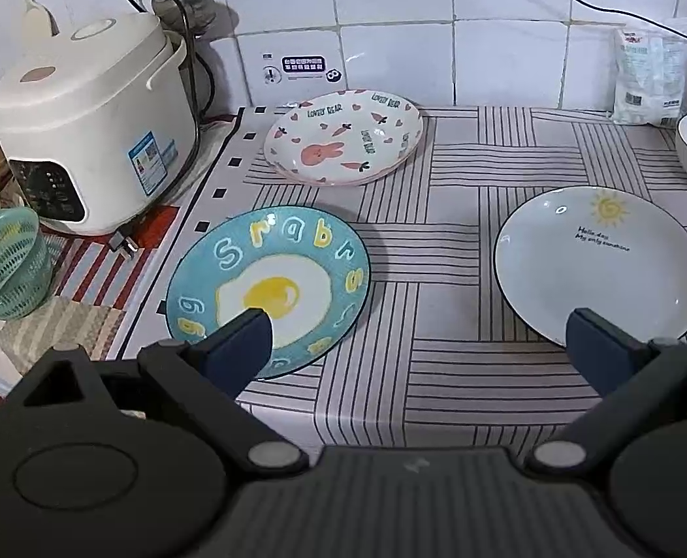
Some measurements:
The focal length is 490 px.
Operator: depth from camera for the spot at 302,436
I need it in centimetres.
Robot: 40.9cm
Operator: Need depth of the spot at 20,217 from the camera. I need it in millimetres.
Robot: 524mm
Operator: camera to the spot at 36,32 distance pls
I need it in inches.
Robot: 25.5in
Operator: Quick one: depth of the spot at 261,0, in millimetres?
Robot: 575mm
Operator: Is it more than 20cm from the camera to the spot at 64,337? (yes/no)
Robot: yes
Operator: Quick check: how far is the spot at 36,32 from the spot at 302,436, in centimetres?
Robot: 77.4cm
